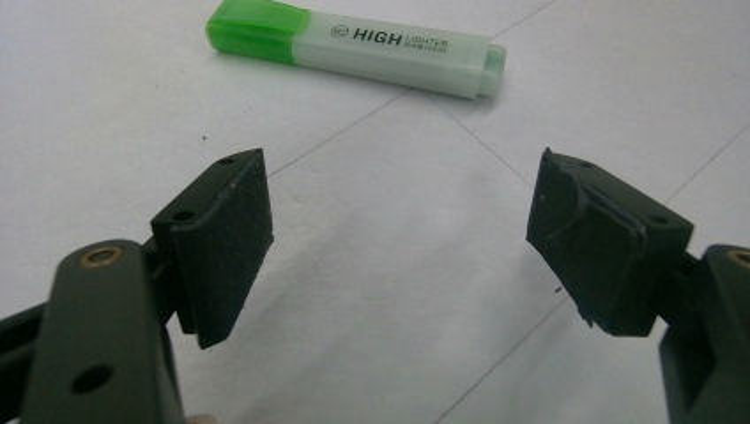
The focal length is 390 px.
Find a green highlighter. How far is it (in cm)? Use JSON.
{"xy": [354, 45], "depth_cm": 14.7}
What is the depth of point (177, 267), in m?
0.075
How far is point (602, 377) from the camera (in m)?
0.104
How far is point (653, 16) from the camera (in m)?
0.166
